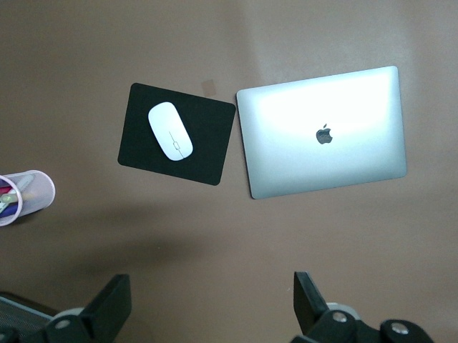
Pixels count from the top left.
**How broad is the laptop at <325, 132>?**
Approx. 20.9 centimeters.

